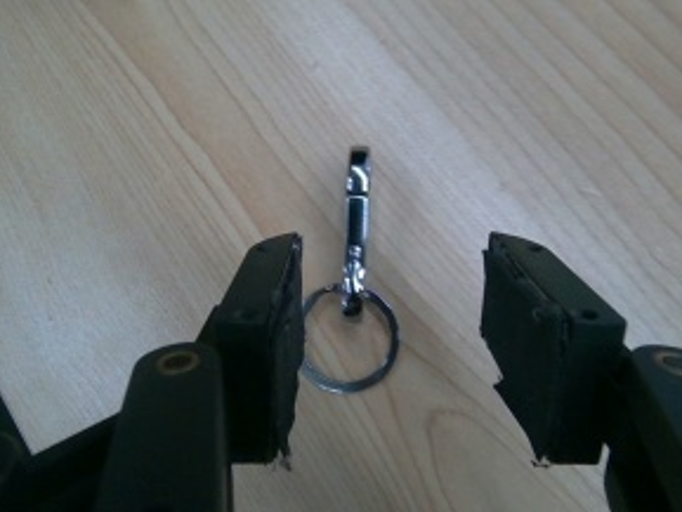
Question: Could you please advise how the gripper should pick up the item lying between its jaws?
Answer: Close gently on the narrow clasp.

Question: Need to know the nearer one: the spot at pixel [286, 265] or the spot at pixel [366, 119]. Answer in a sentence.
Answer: Looking at the spot at pixel [286, 265] and the spot at pixel [366, 119], the camera sits closer to the spot at pixel [286, 265].

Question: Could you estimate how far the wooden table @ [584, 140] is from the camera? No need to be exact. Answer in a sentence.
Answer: The estimated depth of the wooden table @ [584, 140] from the camera is 15 cm.

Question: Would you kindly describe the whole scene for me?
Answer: A shiny metal clasp attached to a round ring lies on a light wood-grain surface. Two dark gripper jaws are open on either side of it, with nothing held between them yet.

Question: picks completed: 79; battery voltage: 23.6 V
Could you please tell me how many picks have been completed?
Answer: So far, 79 picks have been completed.

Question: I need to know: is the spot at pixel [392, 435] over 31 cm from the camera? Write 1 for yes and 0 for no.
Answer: 0

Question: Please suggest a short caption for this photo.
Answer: Keyring with clasp between gripper jaws

